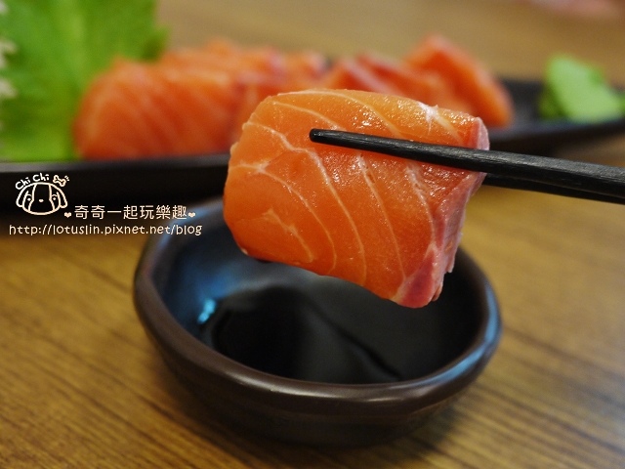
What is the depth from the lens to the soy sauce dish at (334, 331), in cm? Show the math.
Edge pixels: (133, 279), (495, 349)
Actual span across the line of sight: about 10.9 cm
Span in the image = sqrt((495 - 133)^2 + (349 - 279)^2) = 369 px
Focal length: about 510 px
Distance from the camera = focal length * actual span / span in the image = 510 * 10.9 / 369 = 15.1 cm
